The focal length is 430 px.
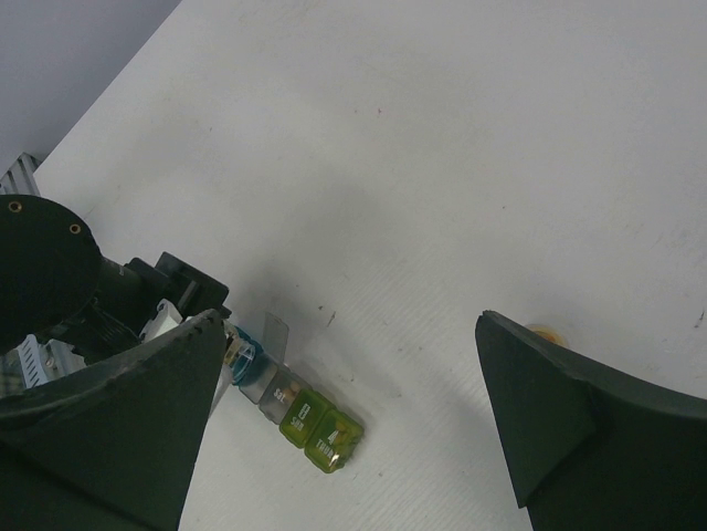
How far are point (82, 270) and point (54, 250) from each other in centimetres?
1.3

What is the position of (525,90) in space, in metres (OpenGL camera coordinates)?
(0.149, 0.156, -0.375)

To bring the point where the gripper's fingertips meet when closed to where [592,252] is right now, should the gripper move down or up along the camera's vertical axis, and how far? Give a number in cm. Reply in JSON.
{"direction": "up", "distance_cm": 2.9}

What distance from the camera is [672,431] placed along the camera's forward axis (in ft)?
0.193

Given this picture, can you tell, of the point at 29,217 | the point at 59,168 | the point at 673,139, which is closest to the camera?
the point at 29,217

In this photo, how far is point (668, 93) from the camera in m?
0.322

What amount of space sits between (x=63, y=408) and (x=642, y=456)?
0.090 m

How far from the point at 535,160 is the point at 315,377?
25.7 cm

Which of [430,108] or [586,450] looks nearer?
[586,450]

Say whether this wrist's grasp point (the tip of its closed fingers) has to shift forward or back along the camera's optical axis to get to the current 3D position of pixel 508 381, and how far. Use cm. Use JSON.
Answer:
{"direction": "back", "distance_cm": 3.0}

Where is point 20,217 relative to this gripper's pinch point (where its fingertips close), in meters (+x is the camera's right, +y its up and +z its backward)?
(-0.132, 0.038, -0.019)

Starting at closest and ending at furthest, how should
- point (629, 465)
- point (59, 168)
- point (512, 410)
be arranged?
point (629, 465)
point (512, 410)
point (59, 168)

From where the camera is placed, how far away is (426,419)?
0.319m

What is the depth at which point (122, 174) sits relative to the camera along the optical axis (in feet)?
1.969

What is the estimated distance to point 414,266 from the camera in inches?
14.36

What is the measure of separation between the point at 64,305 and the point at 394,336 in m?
0.235

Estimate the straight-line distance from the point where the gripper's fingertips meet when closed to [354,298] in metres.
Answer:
0.230

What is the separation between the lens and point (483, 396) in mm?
308

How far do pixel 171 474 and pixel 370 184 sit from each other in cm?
33.8

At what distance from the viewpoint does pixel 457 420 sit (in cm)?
31.0

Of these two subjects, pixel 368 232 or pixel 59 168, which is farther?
pixel 59 168

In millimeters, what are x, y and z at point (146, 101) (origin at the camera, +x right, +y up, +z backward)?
(-312, 250, -637)

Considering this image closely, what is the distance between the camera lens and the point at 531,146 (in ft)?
1.164

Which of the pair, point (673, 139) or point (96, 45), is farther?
point (96, 45)

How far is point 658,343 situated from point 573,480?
243mm

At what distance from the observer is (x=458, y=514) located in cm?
29.1

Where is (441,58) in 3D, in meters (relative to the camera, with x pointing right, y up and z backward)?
(0.086, 0.209, -0.426)
